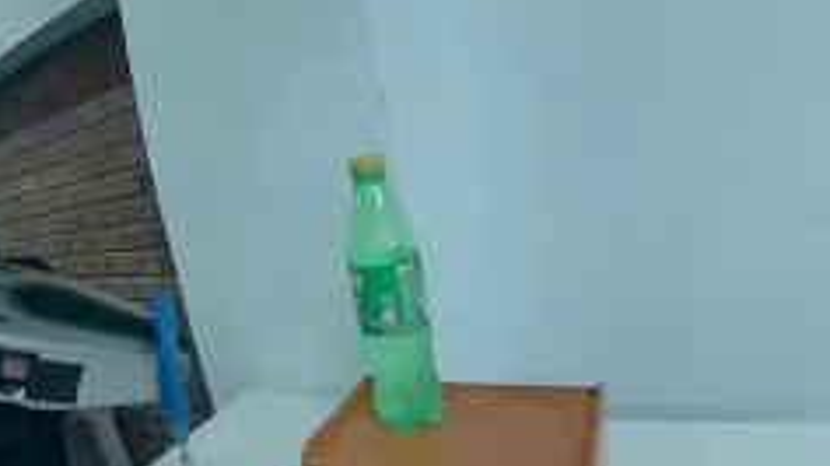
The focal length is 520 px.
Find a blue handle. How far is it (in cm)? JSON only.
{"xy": [169, 380], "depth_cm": 22.7}
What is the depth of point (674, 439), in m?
0.47
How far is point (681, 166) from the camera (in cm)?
59.5
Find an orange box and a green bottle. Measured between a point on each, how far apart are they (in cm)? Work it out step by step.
Orange box: pixel (509, 453), depth ≈ 39.7 cm
Green bottle: pixel (386, 254), depth ≈ 41.0 cm
Offset in the image plane ≈ 18.5 cm
Depth offset = 41.0 - 39.7 = 1.3 cm
Distance = √(offset in the image plane² + depth offset²) = √(18.5² + 1.3²) = 18.5 cm
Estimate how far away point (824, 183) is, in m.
0.53
